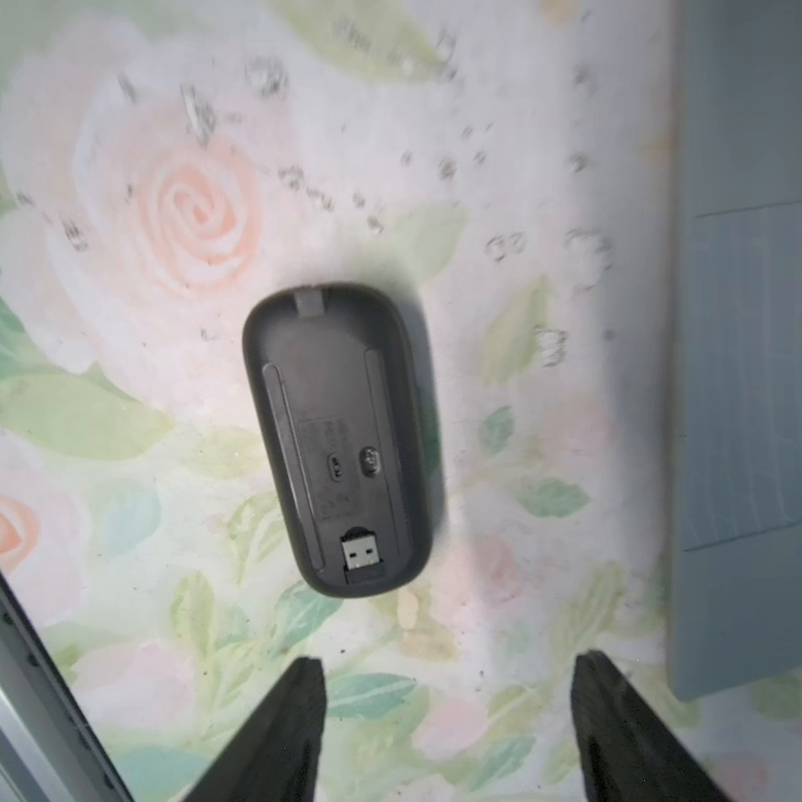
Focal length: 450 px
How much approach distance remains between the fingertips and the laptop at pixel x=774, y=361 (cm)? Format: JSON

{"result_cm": 12.3}

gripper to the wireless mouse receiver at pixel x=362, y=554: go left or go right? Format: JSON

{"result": "left"}

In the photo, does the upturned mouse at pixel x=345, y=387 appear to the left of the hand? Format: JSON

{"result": true}

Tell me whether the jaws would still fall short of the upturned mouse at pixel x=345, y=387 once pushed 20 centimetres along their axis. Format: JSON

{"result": false}

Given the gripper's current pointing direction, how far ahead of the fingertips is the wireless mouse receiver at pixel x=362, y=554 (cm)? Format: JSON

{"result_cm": 6.6}

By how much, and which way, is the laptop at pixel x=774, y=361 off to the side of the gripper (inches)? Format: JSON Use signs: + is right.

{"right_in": 5.7}

